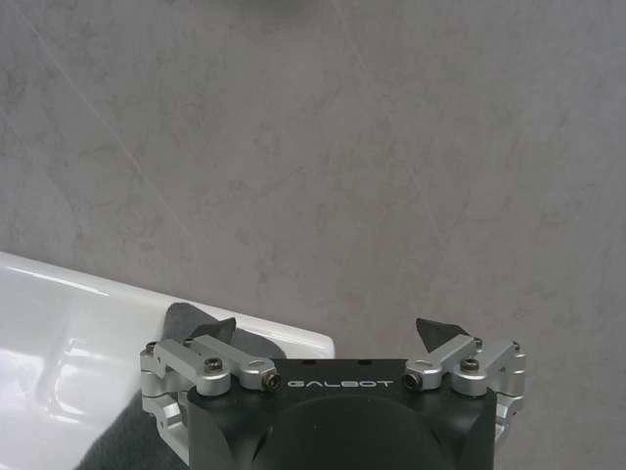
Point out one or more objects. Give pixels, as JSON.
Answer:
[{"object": "towel", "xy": [132, 431]}]

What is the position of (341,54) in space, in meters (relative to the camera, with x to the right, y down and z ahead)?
(0.023, -0.128, 0.266)

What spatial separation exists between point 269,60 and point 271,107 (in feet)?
0.101

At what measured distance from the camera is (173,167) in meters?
0.276

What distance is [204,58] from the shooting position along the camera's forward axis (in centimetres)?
25.5

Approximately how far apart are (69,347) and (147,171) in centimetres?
14.2

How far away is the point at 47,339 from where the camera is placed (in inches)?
10.88

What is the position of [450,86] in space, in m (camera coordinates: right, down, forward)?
(0.106, -0.112, 0.284)

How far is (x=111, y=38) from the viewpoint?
0.795 ft

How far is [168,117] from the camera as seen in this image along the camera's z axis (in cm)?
26.4

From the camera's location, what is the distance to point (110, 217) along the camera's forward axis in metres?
0.281

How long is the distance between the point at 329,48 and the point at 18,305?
0.942 feet

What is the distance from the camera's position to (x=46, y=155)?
260mm

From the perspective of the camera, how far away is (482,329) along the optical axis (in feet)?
1.225

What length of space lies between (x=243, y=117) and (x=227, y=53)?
0.042 meters
